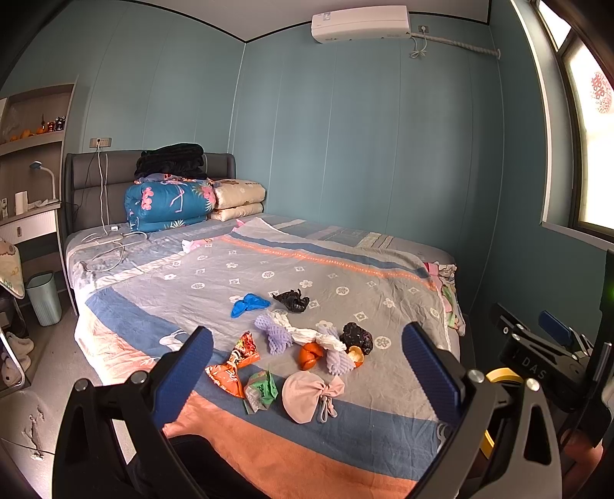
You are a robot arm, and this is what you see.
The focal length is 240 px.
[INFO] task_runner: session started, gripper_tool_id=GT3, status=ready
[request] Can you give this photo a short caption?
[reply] Small crumpled items scattered on a bed
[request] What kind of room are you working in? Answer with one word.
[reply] Bedroom
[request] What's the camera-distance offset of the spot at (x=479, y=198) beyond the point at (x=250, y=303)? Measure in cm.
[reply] 71.0 cm
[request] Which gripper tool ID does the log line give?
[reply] GT3
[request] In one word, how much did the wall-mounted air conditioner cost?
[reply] Unknown
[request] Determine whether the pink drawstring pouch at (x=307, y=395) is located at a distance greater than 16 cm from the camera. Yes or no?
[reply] Yes
